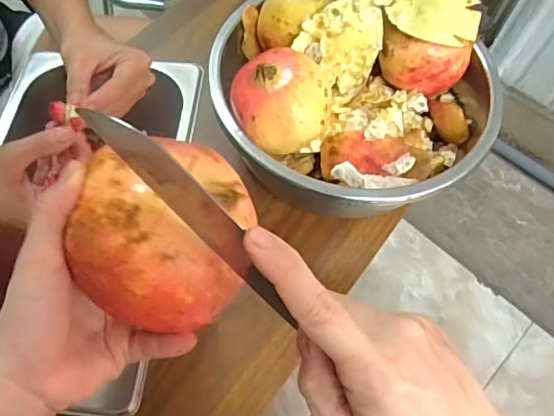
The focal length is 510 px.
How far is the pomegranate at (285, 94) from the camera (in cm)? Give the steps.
Opposite edges: (279, 47), (279, 155)
Real size ≈ 9.7 cm
Size in pixels = 155 - 47 = 108 px
Depth = focal length * real size / size in pixels = 510 * 9.7 / 108 = 45.8 cm
